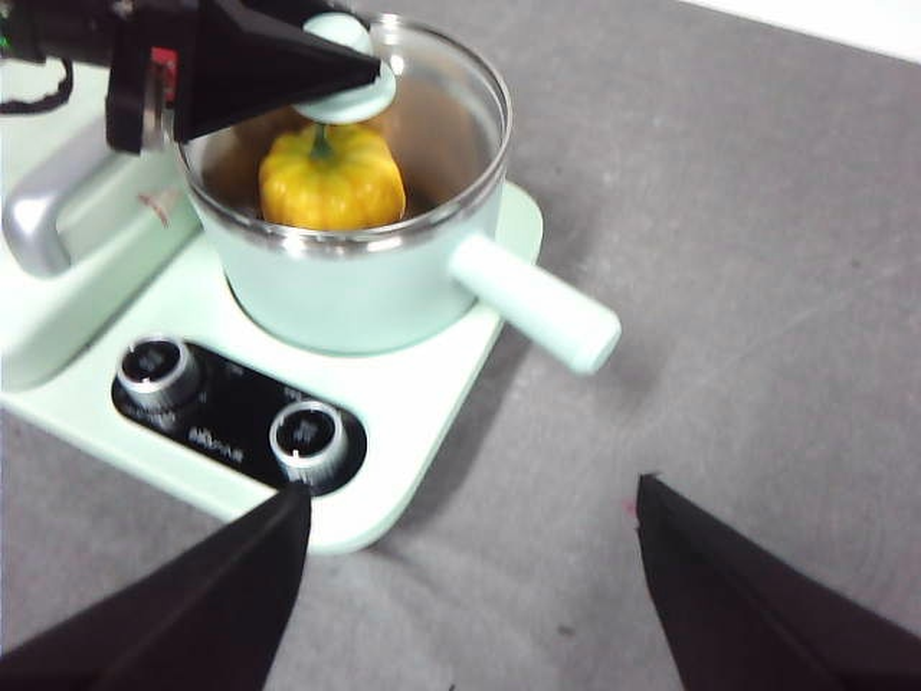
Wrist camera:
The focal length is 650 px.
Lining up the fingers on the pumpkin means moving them 7.4 cm to the left and 3.0 cm up.
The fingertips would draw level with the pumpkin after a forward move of 24.9 cm.
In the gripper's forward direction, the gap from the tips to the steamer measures 17.2 cm.
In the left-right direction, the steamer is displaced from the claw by 5.0 cm to the left.
